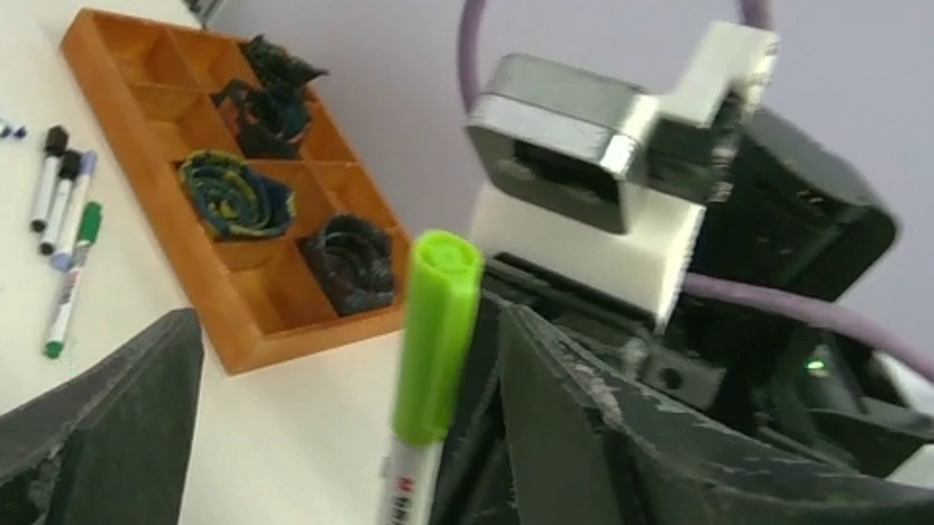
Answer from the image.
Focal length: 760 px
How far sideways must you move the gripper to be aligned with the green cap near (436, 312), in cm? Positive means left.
-1.6
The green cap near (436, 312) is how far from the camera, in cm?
13.1
